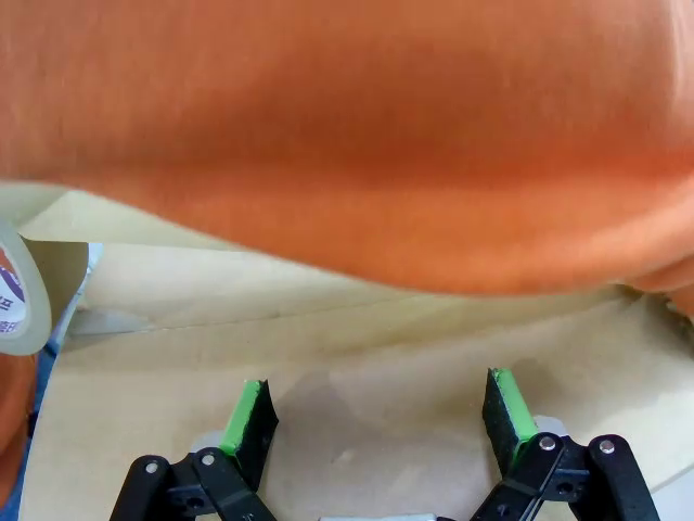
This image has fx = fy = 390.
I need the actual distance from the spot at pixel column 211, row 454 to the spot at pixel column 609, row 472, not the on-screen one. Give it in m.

0.107

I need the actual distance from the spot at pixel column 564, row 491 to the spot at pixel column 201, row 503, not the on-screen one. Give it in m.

0.100

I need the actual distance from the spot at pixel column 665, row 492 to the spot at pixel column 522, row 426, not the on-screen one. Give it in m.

0.091

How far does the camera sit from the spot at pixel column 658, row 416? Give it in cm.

13.4

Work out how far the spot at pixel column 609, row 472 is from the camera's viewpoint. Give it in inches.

2.9

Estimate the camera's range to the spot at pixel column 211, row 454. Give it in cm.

10.2

